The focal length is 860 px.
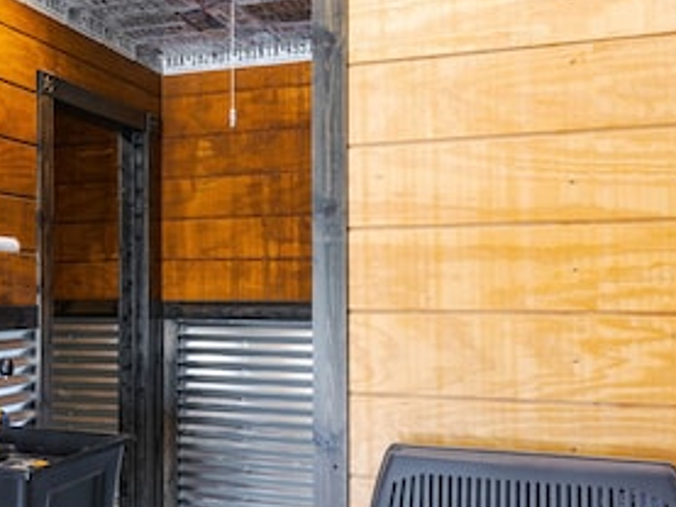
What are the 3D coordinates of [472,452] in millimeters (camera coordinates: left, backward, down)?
(-236, -1620, 363)

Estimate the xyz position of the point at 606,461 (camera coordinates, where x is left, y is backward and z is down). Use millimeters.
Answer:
(-456, -1581, 364)

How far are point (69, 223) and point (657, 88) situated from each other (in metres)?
3.29

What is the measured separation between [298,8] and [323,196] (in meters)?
2.07

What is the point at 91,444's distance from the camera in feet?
8.26

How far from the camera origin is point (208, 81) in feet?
14.1

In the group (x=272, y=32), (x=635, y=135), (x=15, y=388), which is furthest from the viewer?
(x=272, y=32)

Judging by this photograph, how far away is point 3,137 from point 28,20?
0.52 metres

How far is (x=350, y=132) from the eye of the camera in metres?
1.82

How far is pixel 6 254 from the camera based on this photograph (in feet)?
9.52

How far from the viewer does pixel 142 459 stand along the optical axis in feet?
13.4

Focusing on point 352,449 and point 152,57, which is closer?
point 352,449

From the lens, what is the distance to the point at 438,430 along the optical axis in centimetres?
175

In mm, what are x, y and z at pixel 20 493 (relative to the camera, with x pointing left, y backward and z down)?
(817, -2111, 620)

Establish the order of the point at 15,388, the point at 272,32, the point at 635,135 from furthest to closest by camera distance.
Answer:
the point at 272,32 > the point at 15,388 > the point at 635,135

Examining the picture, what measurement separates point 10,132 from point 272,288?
1.56 meters

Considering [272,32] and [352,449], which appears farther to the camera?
[272,32]

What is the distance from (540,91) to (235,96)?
268cm

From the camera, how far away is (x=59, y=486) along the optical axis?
2265mm

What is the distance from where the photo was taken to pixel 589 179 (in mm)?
1726

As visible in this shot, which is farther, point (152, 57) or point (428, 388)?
point (152, 57)

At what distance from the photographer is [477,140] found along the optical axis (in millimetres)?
1772

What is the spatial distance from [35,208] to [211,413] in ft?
5.00
